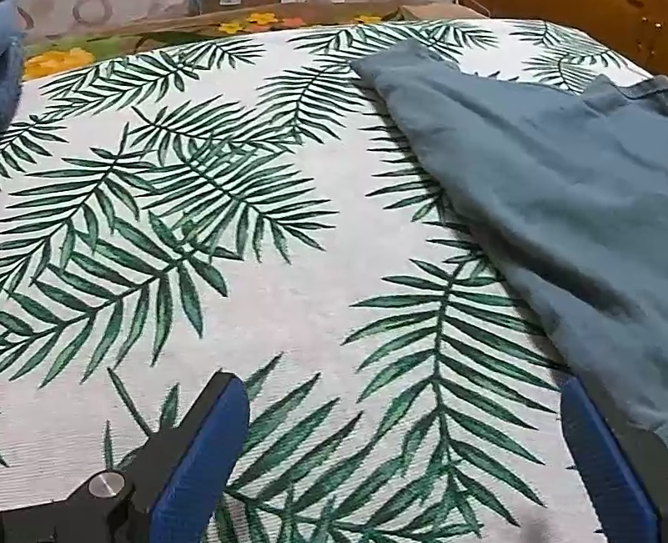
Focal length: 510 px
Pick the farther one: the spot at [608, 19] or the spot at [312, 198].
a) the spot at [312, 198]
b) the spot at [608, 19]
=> b
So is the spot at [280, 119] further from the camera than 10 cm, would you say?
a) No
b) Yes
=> b
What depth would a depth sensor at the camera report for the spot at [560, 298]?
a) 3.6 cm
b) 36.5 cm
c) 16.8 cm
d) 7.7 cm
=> c
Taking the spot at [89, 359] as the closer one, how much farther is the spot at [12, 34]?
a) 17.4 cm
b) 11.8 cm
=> b
